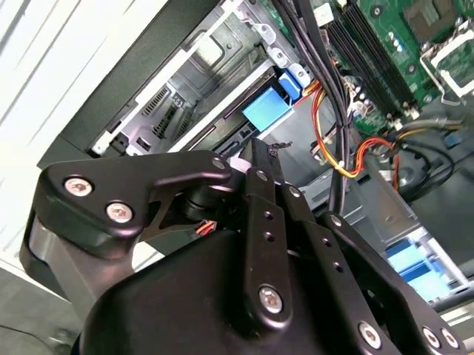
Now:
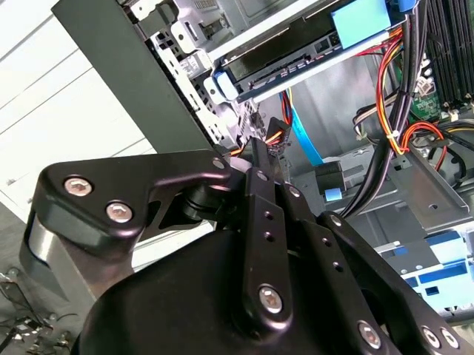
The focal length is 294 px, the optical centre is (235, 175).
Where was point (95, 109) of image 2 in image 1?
hidden
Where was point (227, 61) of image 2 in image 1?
hidden
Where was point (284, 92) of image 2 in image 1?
hidden
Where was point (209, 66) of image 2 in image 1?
hidden
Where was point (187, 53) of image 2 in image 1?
hidden
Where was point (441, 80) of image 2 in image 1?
[377, 99]
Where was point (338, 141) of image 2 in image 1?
[308, 166]
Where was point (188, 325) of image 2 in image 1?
on the gripper
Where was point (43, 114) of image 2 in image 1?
hidden
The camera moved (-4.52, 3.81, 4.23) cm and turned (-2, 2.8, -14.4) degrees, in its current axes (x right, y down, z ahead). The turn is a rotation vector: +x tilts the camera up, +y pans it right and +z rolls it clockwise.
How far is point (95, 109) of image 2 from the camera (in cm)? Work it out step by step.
Match in image 1: hidden, so can't triangulate
Depth by eye ≈ 37.8 cm
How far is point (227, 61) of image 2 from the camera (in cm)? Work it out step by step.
Match in image 1: hidden, so can't triangulate
Depth by eye ≈ 17.8 cm
